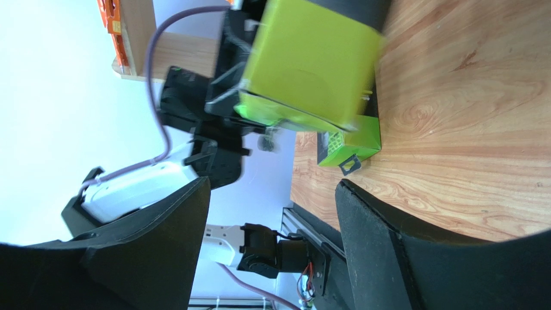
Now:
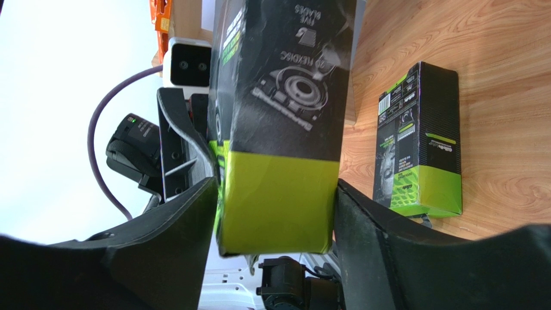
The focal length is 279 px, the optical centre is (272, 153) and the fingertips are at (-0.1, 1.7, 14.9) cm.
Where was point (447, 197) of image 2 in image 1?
[366, 136]
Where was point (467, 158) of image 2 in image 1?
[381, 103]
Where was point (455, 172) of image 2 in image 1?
[373, 115]
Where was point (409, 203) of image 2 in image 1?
[338, 146]
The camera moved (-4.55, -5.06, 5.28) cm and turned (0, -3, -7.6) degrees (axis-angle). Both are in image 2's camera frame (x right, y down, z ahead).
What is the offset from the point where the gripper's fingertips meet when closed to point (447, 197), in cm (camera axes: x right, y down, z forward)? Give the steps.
In image 1: (366, 136)
Lens distortion: small
Corrected for the turn = (366, 136) rotated by (0, 3, 7.6) degrees = (384, 149)
Shift in x = 384 - 447 = -63 px
Pixels from centre = 384 - 272 = 112 px
Depth = (focal length * move right - pixels from centre * move ahead) / shift = (279 * (-4.55) - 112 * 5.28) / (-63) = (-1269.45 - 591.36) / (-63) = -1860.81 / (-63) = 29.5 cm
Right of the camera ≈ 18.7 cm
Down from the camera ≈ 4.7 cm
Offset = (right, down, depth) - fingertips = (18.7, 4.7, 29.5) - (-0.1, 1.7, 14.9) = (18.8, 3.0, 14.6) cm
Between the fingers? no
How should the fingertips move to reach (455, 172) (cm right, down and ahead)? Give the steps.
In image 1: (373, 115)
Lens distortion: small
Corrected for the turn = (373, 115) rotated by (0, 3, 7.6) degrees = (394, 129)
Shift in x = 394 - 455 = -61 px
Pixels from centre = 394 - 272 = 122 px
Depth = (focal length * move right - pixels from centre * move ahead) / shift = (279 * (-4.55) - 122 * 5.28) / (-61) = (-1269.45 - 644.16) / (-61) = -1913.61 / (-61) = 31.4 cm
Right of the camera ≈ 21.0 cm
Down from the camera ≈ 2.0 cm
Offset = (right, down, depth) - fingertips = (21.0, 2.0, 31.4) - (-0.1, 1.7, 14.9) = (21.1, 0.3, 16.5) cm
Between the fingers? no
